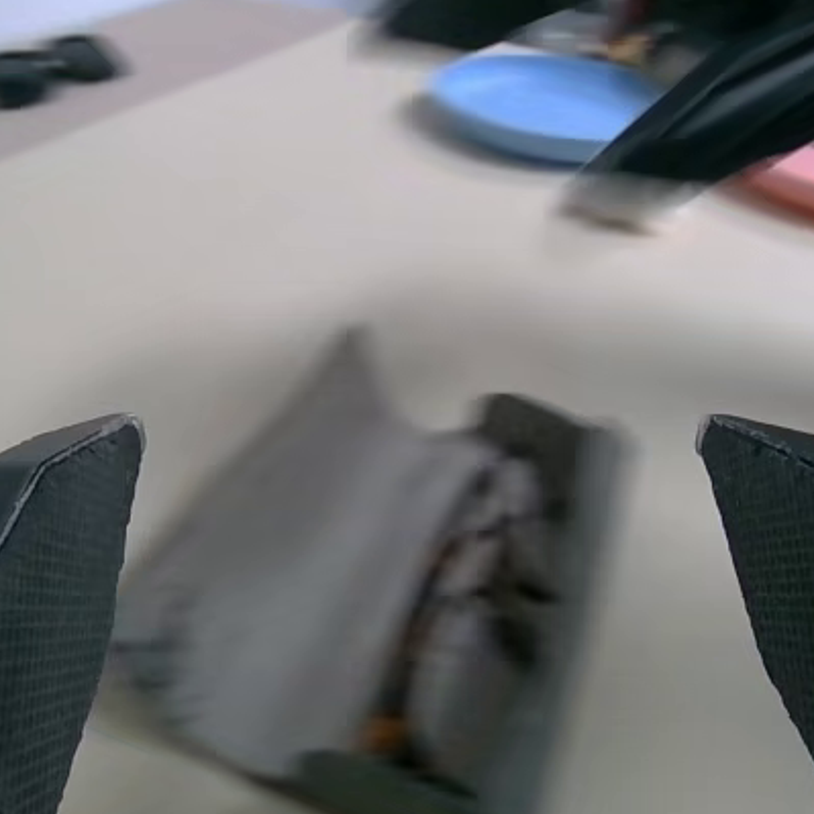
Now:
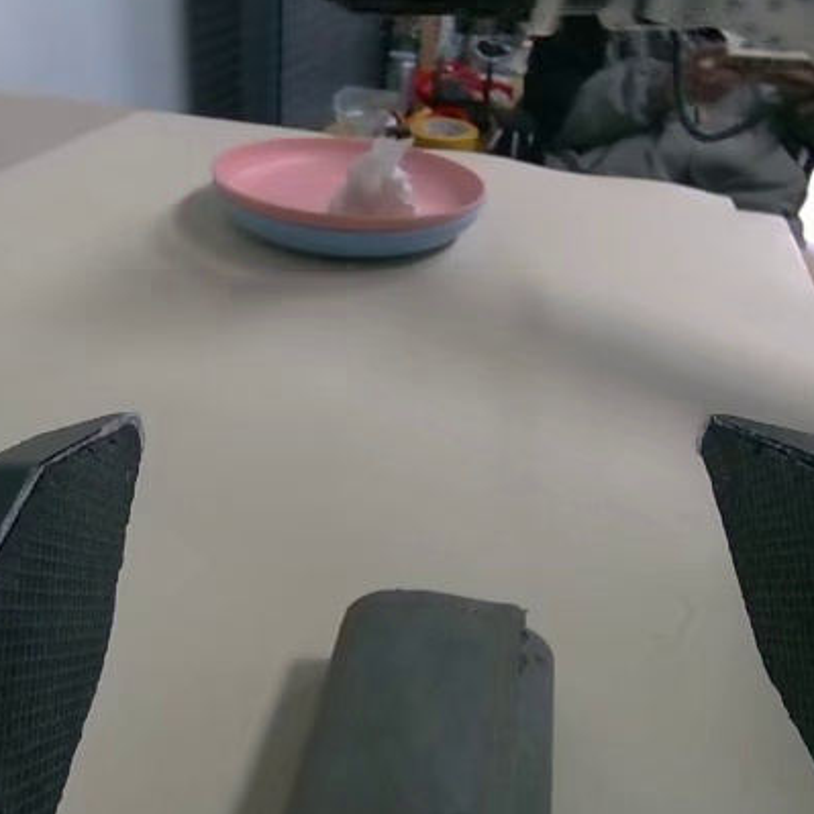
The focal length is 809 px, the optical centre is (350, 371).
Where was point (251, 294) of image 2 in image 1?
[460, 187]
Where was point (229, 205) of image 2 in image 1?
[446, 107]
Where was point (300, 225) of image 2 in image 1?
[511, 130]
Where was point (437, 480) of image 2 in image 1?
[614, 351]
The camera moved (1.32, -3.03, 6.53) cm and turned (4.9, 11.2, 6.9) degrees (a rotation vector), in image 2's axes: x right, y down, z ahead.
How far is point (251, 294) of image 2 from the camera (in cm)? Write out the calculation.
Match in image 1: (460, 187)
Lens distortion: small
Corrected for the turn = (460, 187) rotated by (-4.9, -11.2, -6.9) degrees = (283, 257)
Disparity in y = 257 − 294 = -37 px
Pixels from centre = 257 − 371 = -114 px
Depth = (focal length × move down − pixels from centre × move ahead) ÷ disparity = (809 × (-3.03) − (-114) × 6.53) ÷ (-37) = (-2451.27 − (-744.42)) ÷ (-37) = -1706.85 ÷ (-37) = 46.1 cm
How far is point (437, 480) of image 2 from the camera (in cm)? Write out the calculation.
Match in image 1: (614, 351)
Lens distortion: small
Corrected for the turn = (614, 351) rotated by (-4.9, -11.2, -6.9) degrees = (448, 399)
Disparity in y = 399 − 480 = -81 px
Pixels from centre = 399 − 371 = 28 px
Depth = (focal length × move down − pixels from centre × move ahead) ÷ disparity = (809 × (-3.03) − 28 × 6.53) ÷ (-81) = (-2451.27 − 182.84) ÷ (-81) = -2634.11 ÷ (-81) = 32.5 cm
